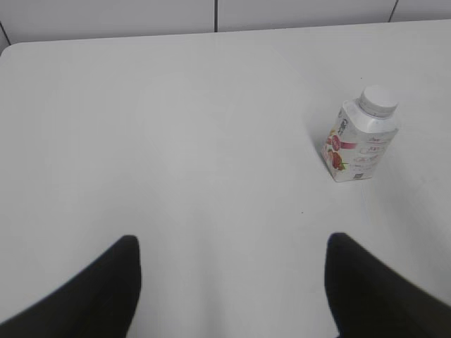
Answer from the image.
Input: If the camera pans steadily, which direction, right or left, keeps the cap at (378,101) in view the longest?
Output: Right
Input: If you were moving the bottle at (359,143) instead, would you move it right or left, as the camera sees it, to put it dead centre?
Output: Left
